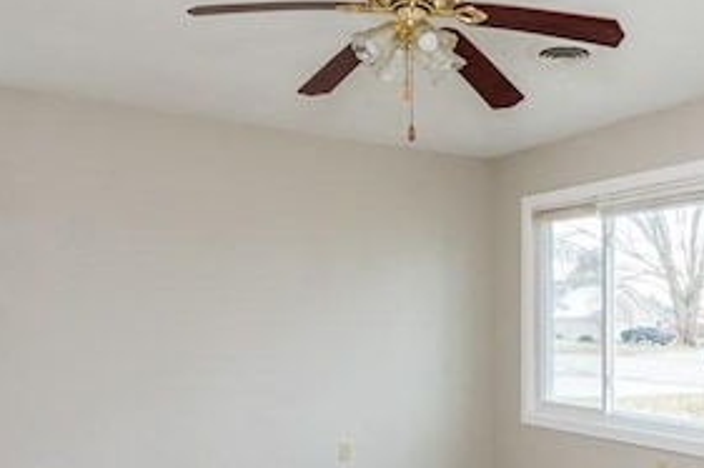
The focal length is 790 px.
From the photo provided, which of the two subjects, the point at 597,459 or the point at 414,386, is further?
the point at 414,386

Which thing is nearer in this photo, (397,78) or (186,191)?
(397,78)

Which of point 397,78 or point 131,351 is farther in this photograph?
point 131,351

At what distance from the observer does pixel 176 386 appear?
14.8ft

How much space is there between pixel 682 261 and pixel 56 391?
11.1 feet

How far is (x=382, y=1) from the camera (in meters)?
2.33

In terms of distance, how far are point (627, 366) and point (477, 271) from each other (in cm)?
137

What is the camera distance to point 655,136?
4132 millimetres

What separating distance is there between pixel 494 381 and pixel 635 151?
195 cm

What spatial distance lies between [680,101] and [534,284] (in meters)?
1.62

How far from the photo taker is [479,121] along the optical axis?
4446 millimetres

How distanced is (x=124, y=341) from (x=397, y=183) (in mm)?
1947

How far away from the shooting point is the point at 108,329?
4.41m

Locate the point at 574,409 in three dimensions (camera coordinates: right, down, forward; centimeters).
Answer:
(140, 110, 469)

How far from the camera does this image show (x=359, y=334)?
5.02 m

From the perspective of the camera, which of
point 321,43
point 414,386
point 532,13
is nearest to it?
point 532,13

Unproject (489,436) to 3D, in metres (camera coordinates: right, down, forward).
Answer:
(0.97, 1.43, 5.34)

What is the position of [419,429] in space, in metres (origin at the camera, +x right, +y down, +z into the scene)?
(0.46, 1.31, 5.13)

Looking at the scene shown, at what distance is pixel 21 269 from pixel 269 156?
1467 millimetres

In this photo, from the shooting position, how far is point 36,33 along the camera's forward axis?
3474 mm

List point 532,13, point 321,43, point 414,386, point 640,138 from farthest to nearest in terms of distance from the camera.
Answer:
point 414,386, point 640,138, point 321,43, point 532,13

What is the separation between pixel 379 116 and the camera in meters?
4.48

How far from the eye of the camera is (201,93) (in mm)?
4229
